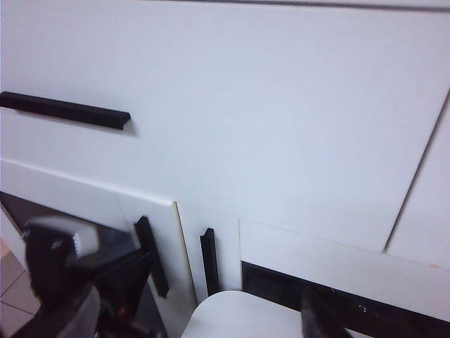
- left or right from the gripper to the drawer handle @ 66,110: Left
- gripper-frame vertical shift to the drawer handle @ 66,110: 24mm down
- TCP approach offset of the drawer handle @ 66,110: 206mm
